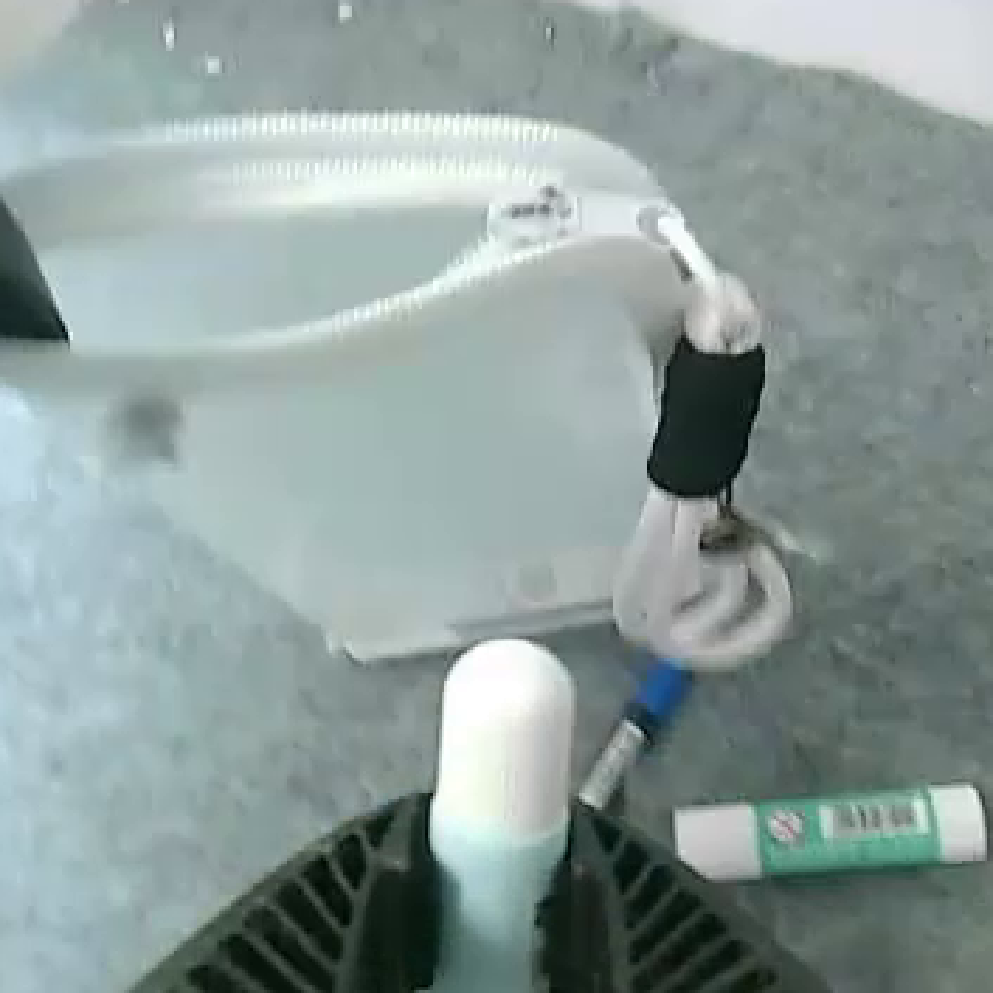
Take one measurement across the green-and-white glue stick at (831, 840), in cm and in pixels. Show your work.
True span ≈ 1.9 cm
Edge pixels: (827, 797), (834, 870)
Span in the image = √((834 - 827)² + (870 - 797)²) = 73 px
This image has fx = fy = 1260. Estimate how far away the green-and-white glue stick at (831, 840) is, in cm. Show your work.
Depth = focal length · true span / span in the image = 1260 · 1.9 / 73 = 32.8 cm
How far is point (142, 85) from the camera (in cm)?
63.4
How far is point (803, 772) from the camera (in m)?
0.368
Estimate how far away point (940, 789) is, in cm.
33.4
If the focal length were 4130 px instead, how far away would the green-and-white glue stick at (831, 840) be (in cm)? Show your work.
Depth = focal length · true span / span in the image = 4130 · 1.9 / 73 = 107.5 cm
